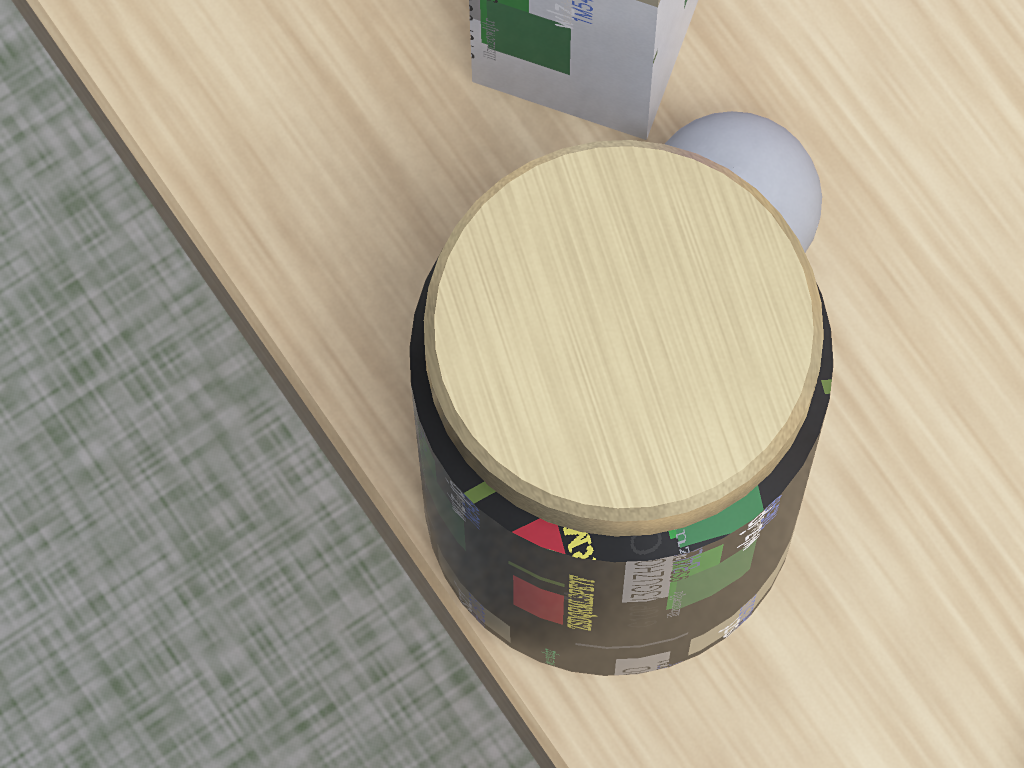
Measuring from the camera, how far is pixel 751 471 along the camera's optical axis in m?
0.691

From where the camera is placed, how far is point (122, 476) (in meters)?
1.631

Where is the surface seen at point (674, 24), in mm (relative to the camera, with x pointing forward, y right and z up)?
(816, 35, 78)

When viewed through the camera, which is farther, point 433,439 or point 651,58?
point 651,58

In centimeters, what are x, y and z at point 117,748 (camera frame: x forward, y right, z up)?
(159.7, -16.7, -15.4)

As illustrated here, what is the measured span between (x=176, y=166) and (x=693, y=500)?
200mm

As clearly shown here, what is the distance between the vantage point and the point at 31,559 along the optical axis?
1.621 m

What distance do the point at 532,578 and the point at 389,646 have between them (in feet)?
2.886

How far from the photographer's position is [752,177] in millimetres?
800

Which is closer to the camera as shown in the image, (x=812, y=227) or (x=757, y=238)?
(x=757, y=238)

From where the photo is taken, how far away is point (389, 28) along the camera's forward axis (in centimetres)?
85.2

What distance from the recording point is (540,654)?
79.6cm

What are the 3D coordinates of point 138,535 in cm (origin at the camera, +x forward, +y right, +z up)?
(162.3, -16.1, -6.5)

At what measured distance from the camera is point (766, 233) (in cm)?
70.3

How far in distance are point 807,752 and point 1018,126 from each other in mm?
151

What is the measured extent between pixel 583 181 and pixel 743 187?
30 mm

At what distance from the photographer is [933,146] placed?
2.765 ft

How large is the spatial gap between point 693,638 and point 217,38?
180mm

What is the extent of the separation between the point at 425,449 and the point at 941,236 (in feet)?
0.537

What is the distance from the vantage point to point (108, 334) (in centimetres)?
164.9
